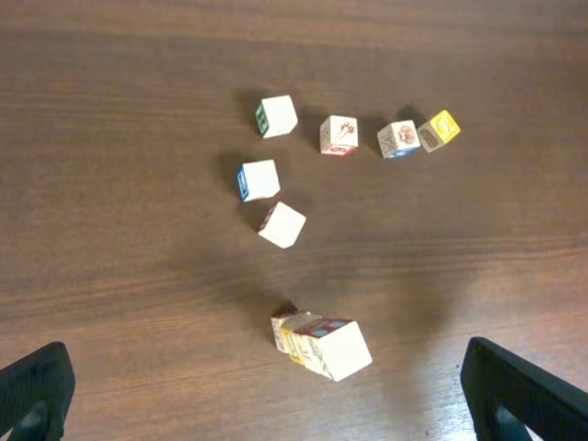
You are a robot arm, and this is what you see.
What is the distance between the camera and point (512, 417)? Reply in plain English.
8.1 centimetres from the camera.
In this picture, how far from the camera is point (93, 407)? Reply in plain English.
Depth: 31.5 centimetres.
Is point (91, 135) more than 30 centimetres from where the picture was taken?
yes
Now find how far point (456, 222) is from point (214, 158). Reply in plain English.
About 28.4 centimetres apart.
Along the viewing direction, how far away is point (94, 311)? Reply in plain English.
Roughly 32.9 centimetres from the viewpoint.
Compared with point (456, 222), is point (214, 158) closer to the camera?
yes
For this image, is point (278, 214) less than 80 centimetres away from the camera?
yes
